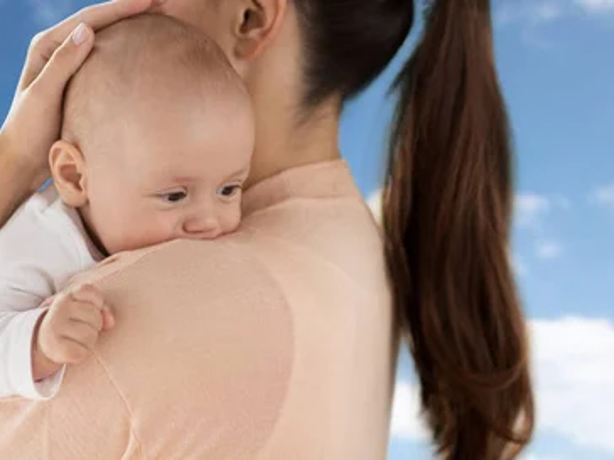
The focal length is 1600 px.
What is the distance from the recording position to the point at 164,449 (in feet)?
4.60

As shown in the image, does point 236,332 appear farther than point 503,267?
No

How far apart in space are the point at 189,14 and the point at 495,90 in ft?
1.29

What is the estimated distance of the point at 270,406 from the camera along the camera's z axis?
4.71 feet

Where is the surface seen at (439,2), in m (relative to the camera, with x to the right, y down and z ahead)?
(0.15, -0.25, 1.77)

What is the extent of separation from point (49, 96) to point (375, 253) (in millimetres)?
363

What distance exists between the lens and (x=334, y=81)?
1.63 m

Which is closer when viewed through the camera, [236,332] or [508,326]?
[236,332]

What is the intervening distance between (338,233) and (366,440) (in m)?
0.21

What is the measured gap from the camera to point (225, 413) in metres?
1.42

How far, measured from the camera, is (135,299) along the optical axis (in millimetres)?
1408

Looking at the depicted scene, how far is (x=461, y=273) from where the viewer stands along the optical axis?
1762 millimetres

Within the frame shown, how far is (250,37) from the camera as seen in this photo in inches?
62.7

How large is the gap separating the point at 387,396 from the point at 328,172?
249mm

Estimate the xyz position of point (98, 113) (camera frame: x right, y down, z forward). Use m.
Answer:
(-0.20, -0.11, 1.51)

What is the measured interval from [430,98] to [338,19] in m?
0.22

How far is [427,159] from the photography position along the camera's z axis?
71.0 inches

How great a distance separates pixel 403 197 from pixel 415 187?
0.06 feet

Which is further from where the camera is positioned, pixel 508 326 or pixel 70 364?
pixel 508 326

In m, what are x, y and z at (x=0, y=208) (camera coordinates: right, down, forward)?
(-0.31, -0.02, 1.62)

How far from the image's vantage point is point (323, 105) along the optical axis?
5.37 feet
